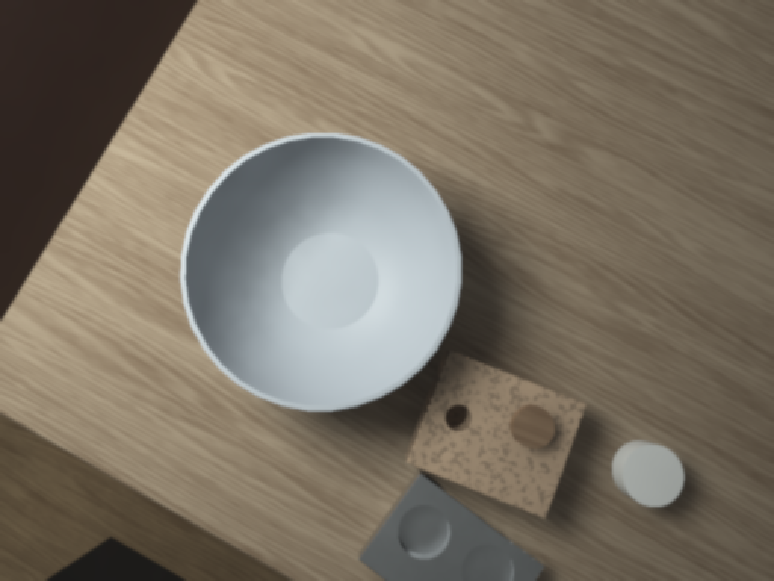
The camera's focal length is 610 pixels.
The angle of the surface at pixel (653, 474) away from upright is 90°.
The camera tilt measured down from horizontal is 84°.
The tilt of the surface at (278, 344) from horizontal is 44°.
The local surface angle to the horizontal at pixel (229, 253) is 56°.
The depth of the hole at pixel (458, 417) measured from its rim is 2.6 cm.
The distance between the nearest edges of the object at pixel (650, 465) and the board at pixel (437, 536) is 7.7 cm.
